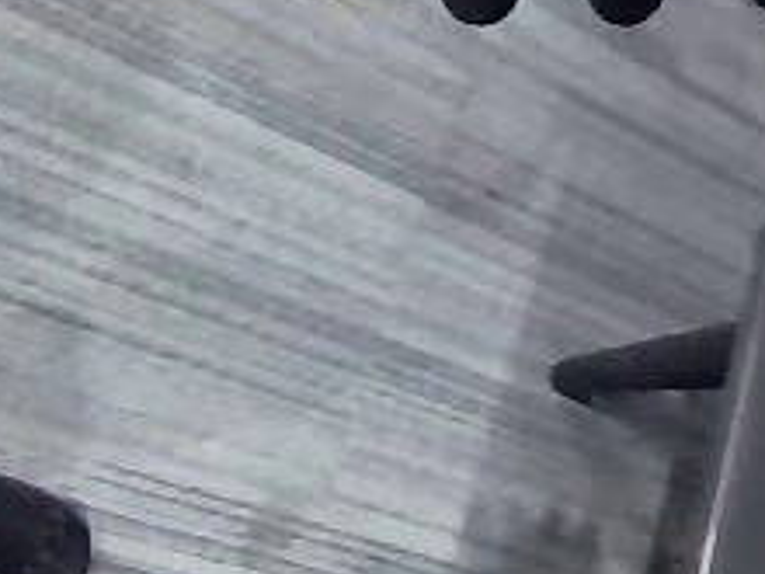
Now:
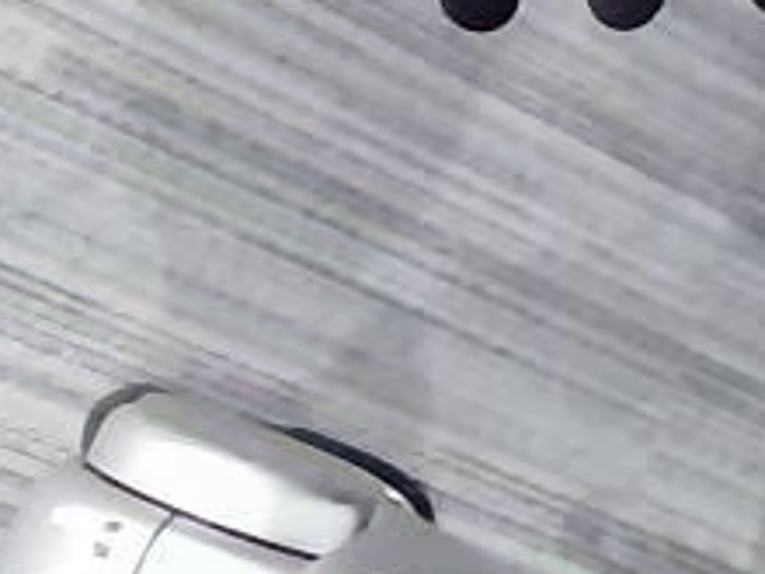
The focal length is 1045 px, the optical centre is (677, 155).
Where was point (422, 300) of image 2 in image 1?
[70, 302]
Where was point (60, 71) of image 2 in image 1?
out of view
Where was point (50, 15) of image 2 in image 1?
out of view
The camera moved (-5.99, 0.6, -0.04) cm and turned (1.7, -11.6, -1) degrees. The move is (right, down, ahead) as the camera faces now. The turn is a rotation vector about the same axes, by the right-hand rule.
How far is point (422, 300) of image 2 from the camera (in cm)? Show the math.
Same point in image 1: (70, 302)
Lens distortion: small
Without the rotation = (70, 302) rotated by (-1.7, 11.6, 1) degrees = (322, 311)
Parallax in x = 322 − 422 = -100 px
Pixels from centre = 322 − 677 = -355 px
Depth = (focal length × move right − pixels from centre × move ahead) / parallax = (1045 × (-5.99) − (-355) × (-0.04)) / (-100) = (-6259.55 − 14.2) / (-100) = -6273.75 / (-100) = 62.7 cm
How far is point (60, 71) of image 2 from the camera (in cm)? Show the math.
Same point in image 1: out of view, so can't triangulate
Depth ≈ 57.6 cm
